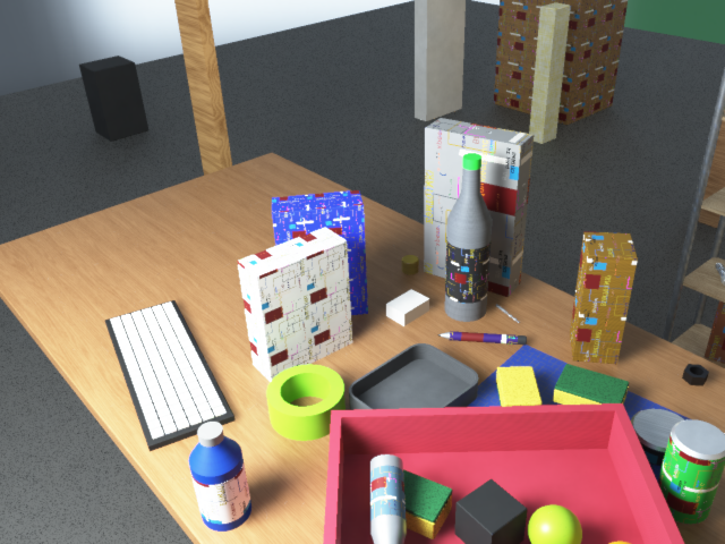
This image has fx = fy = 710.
Operator: The can located at (692, 469) and the sponge located at (518, 387): which of them is farther from the lens?
Robot: the sponge
Operator: If I drew a straight line from the sponge located at (518, 387) to the spot at pixel (11, 341), how long would it be? Round it.
Robot: 185 cm
Operator: how far away is the spot at pixel (438, 359) from the camera in this shot
Round it.
Robot: 116 cm
Operator: Which is closer to the camera if you compare the spot at pixel (478, 149) and the spot at pixel (642, 494)?
Robot: the spot at pixel (642, 494)
Operator: How far back from the spot at pixel (357, 543) is the spot at pixel (419, 385) along the optical axis? Round it.
Robot: 24 cm
Operator: Estimate depth: the marker located at (485, 338). Round it.
Robot: 121 cm
